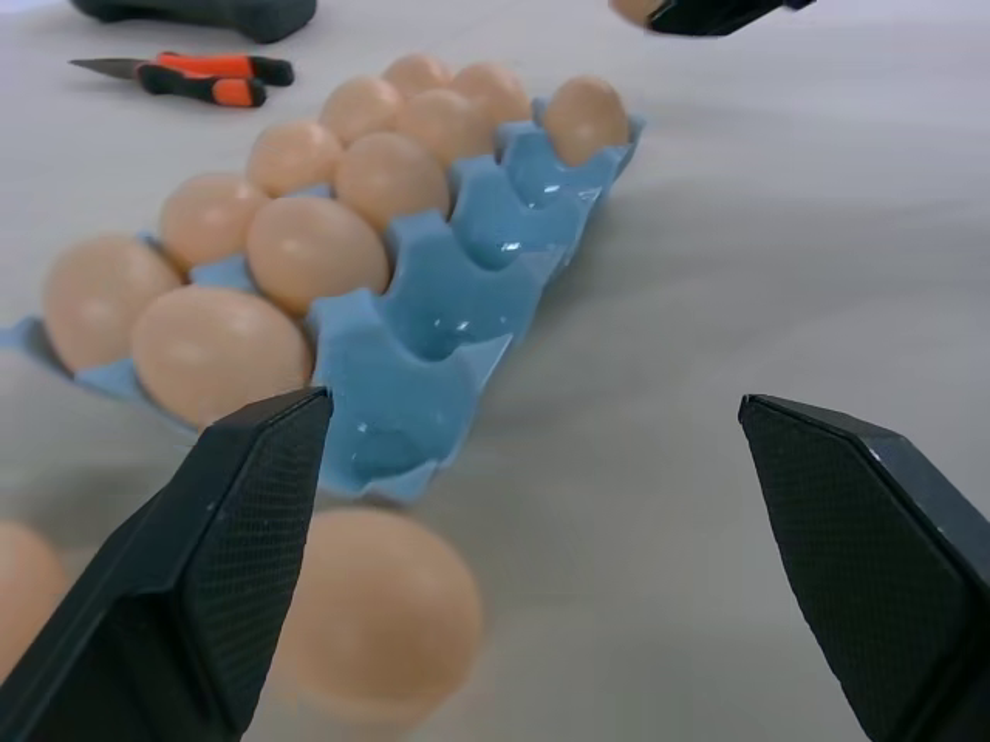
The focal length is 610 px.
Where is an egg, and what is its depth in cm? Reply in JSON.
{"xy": [109, 277], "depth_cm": 18.4}
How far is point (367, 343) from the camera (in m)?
0.178
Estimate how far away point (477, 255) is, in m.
0.226
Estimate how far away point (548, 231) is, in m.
0.238
